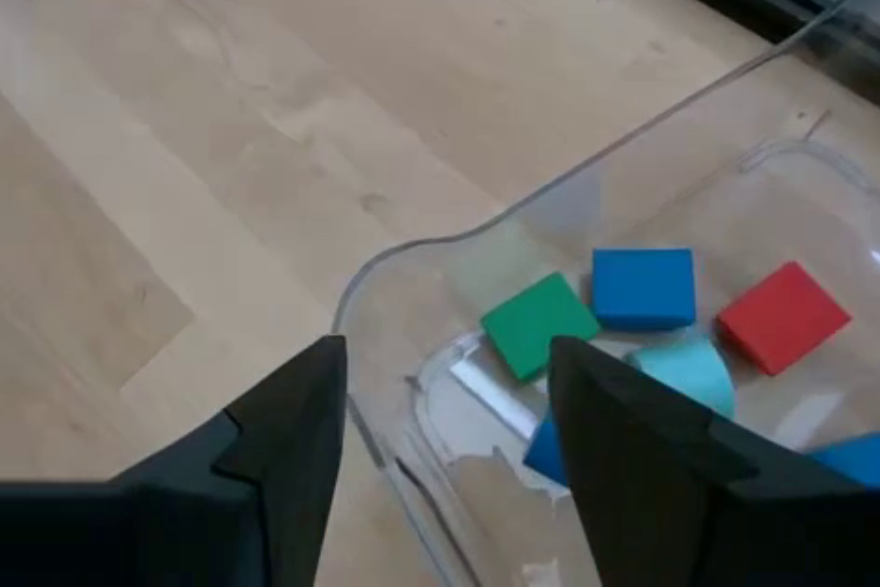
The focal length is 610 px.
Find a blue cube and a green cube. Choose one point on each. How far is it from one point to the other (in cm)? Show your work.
Blue cube: pixel (642, 278), depth: about 24.2 cm
Green cube: pixel (543, 313), depth: about 24.3 cm
Offset in the image plane: about 4.2 cm
Depth offset = 24.3 - 24.2 = 0.1 cm
Straight-line distance = sqrt(offset in the image plane^2 + depth offset^2) = sqrt(4.2^2 + 0.1^2) = 4.2 cm
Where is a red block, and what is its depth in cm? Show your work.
Location: (783, 317)
Opposite edges: (740, 350), (820, 289)
Apparent size = sqrt((820 - 740)^2 + (350 - 289)^2) = 101 px
Actual size: about 4.0 cm
Depth = focal length * actual size / apparent size = 610 * 4.0 / 101 = 24.2 cm
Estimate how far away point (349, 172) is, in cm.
30.6
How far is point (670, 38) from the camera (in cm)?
31.4
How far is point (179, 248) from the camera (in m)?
0.302
